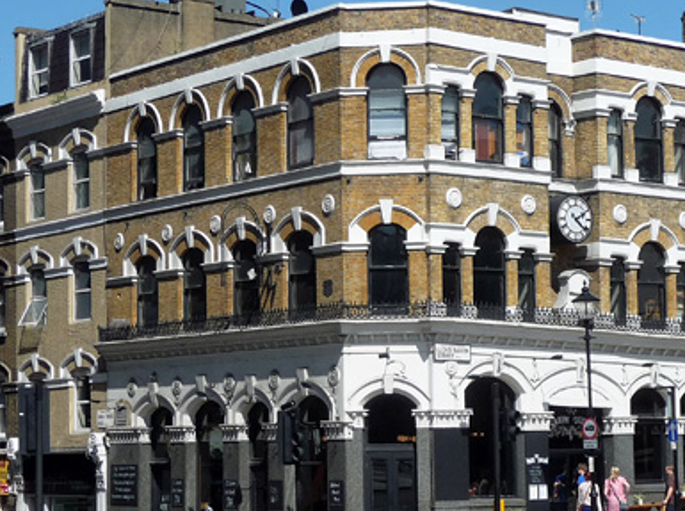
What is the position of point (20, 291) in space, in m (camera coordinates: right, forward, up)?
(-9.80, 49.84, -1.08)

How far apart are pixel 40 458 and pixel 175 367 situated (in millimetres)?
11007

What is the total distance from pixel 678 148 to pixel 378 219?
975 cm

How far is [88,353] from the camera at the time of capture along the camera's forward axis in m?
46.8

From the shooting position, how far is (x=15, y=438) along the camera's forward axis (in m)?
49.4

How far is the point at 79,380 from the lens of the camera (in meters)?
47.2

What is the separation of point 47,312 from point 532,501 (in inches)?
670

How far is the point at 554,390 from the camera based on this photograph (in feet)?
130

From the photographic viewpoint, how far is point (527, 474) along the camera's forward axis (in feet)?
127

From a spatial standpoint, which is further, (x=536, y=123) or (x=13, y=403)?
(x=13, y=403)

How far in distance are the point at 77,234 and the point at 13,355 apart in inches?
195

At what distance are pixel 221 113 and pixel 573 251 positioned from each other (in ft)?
31.9

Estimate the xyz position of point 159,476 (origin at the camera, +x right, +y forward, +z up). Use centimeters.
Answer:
(-496, 4433, -598)

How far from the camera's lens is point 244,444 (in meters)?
40.5

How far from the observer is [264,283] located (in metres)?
40.5

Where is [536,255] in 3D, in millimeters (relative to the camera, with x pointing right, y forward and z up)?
(4714, 39531, 0)

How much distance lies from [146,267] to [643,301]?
13599 millimetres

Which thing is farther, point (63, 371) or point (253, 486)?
point (63, 371)

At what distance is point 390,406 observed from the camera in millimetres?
37765

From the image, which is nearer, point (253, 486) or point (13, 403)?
point (253, 486)

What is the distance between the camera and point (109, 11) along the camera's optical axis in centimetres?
4645
